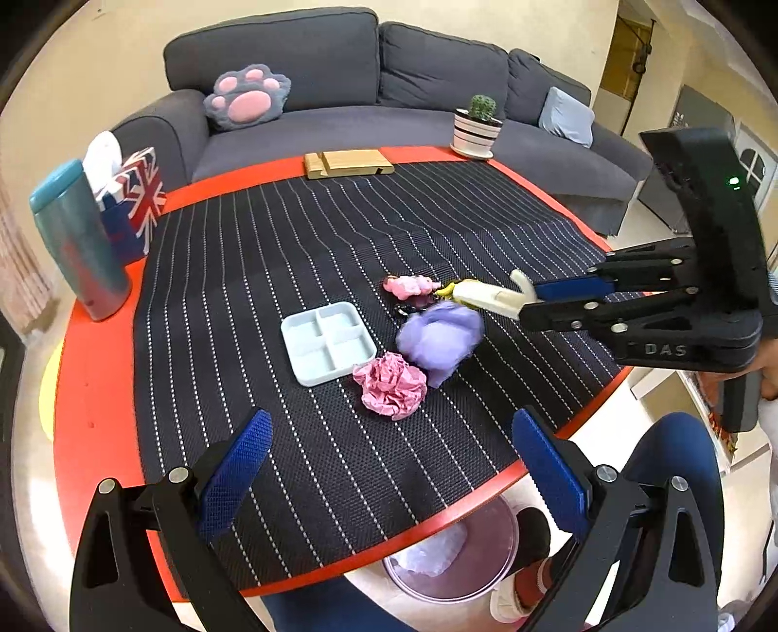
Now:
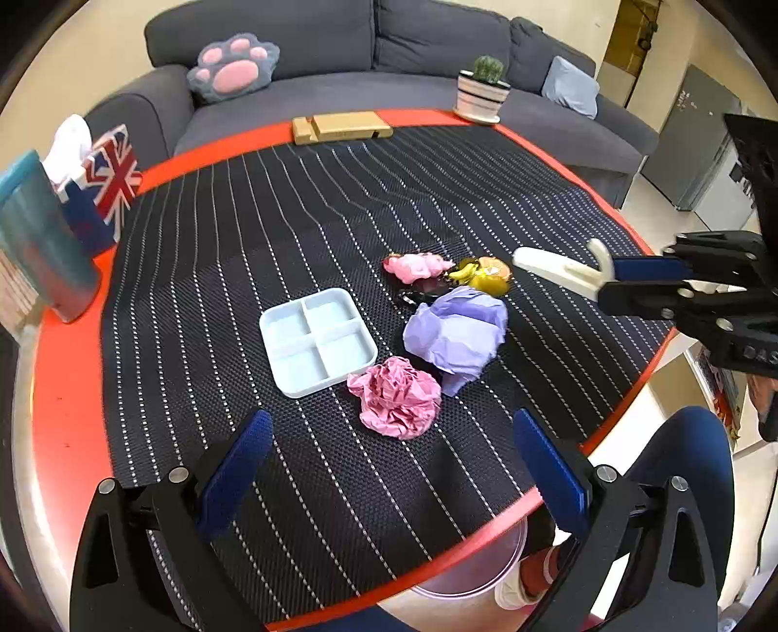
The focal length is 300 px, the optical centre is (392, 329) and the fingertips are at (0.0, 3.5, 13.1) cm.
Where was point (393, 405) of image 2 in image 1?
[388, 387]
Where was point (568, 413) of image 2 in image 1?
[539, 407]
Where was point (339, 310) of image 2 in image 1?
[346, 319]
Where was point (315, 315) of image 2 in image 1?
[327, 322]
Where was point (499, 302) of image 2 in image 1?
[475, 313]
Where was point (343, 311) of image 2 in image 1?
[349, 319]
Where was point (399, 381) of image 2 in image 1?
[393, 368]
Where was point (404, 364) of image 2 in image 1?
[397, 358]
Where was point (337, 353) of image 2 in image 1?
[343, 352]
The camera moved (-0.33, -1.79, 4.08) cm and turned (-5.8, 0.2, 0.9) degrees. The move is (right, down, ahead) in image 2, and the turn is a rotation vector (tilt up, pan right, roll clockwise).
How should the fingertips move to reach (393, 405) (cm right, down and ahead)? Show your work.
Match in image 1: (388, 387)
Lens distortion: small
Corrected for the turn = (388, 387) rotated by (5.8, -0.2, -0.9) degrees = (388, 356)
Parallax in y = 356 - 405 = -49 px
Pixels from centre = 356 - 329 = 27 px
Depth = (focal length * move down - pixels from centre * move ahead) / parallax = (300 * (-1.79) - 27 * 4.08) / (-49) = (-537 - 110.16) / (-49) = -647.16 / (-49) = 13.2 cm
Right of the camera = (x - centre x) * depth / focal length = (393 - 392) * 13.2 / 300 = 0.0 cm
Down from the camera = (y - centre y) * depth / focal length = (405 - 329) * 13.2 / 300 = 3.3 cm
Offset = (right, down, depth) - fingertips = (0.0, 3.3, 13.2) - (0.0, 3.5, 13.1) = (0.0, -0.2, 0.1) cm
Between the fingers? yes
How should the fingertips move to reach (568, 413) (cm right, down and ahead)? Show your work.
Match in image 1: (539, 407)
Lens distortion: too large to triangulate
Depth ~ 16.3 cm
Right of the camera ~ 11.3 cm
Down from the camera ~ 5.4 cm
Offset = (right, down, depth) - fingertips = (11.3, 5.4, 16.3) - (0.0, 3.5, 13.1) = (11.3, 1.9, 3.2) cm
Between the fingers? no
